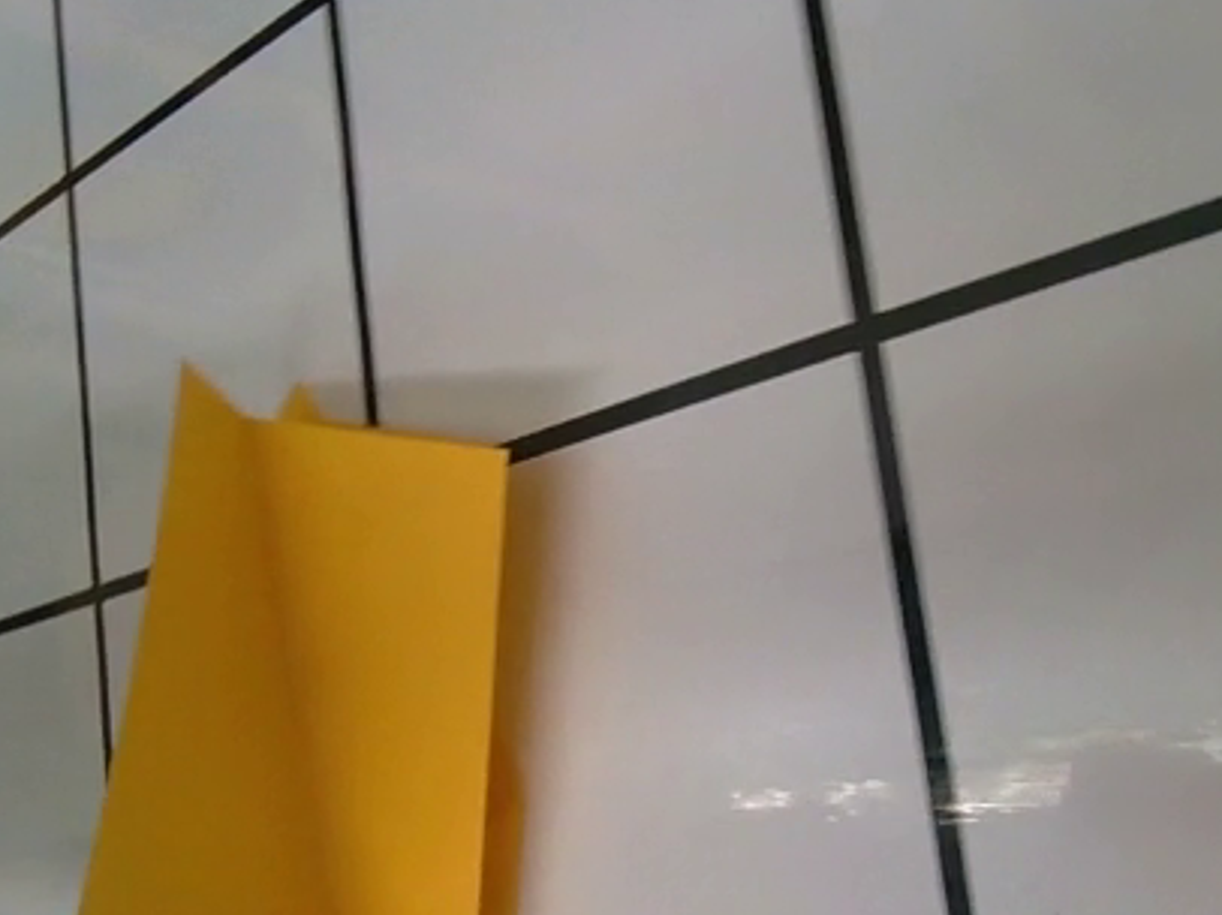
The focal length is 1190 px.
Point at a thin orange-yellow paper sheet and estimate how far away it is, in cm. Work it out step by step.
Location: (296, 796)
Opposite edges: (130, 696), (488, 765)
Span in pixels = sqrt((488 - 130)^2 + (765 - 696)^2) = 365 px
Actual span: about 6.0 cm
Depth = focal length * actual span / span in pixels = 1190 * 6.0 / 365 = 19.6 cm
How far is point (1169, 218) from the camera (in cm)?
13.7
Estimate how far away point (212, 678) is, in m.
0.199
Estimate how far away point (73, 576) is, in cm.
27.5
